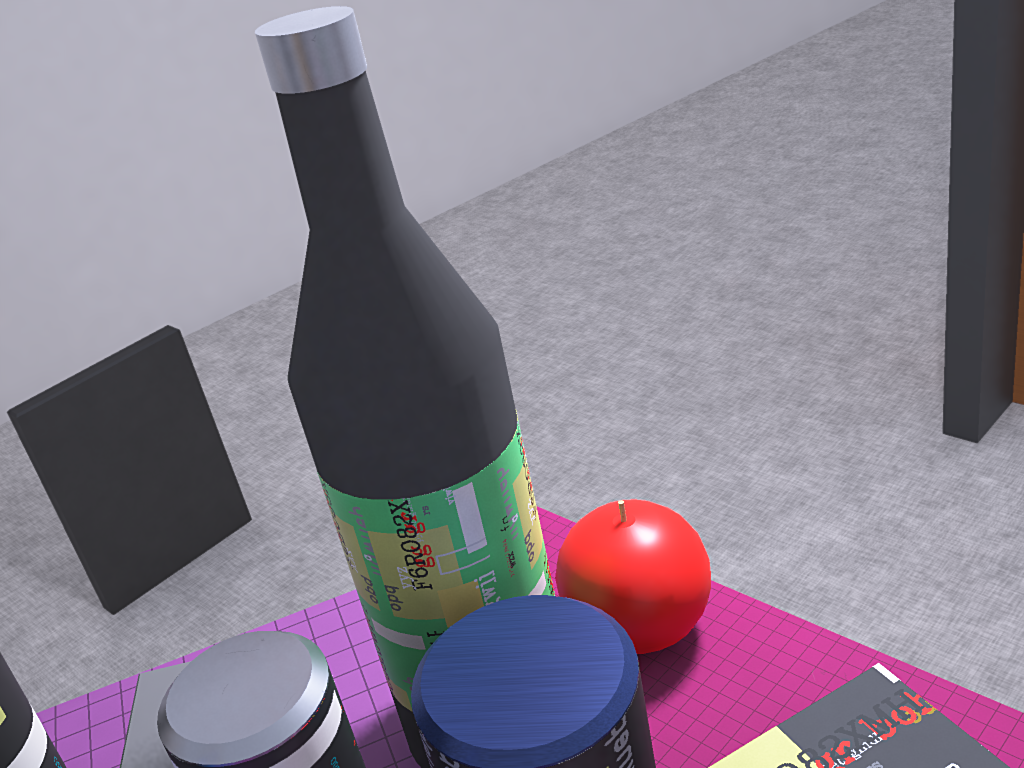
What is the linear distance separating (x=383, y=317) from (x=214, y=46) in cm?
262.8

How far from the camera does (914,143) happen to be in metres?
3.16

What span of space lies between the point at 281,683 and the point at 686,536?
0.681 ft

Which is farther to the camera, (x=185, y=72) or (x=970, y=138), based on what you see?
(x=185, y=72)

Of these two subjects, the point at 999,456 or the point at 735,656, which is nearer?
the point at 735,656

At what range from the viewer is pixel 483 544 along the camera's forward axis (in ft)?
1.28

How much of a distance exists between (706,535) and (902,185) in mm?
1496

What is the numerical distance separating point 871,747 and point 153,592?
1.81 meters

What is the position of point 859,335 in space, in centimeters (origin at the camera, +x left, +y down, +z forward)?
(-73.6, -10.3, 233.3)

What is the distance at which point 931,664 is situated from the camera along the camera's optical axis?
5.106 ft

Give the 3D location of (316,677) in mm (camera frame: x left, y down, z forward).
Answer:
(59, 89, 332)

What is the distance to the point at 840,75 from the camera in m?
3.78

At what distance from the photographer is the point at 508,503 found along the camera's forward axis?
394mm

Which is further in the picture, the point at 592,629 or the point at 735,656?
the point at 735,656

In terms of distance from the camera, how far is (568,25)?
345.1cm

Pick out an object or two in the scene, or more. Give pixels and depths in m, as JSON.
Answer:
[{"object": "bottle", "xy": [395, 373], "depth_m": 0.353}]

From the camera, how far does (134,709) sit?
45.7cm

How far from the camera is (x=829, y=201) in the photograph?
9.610 ft
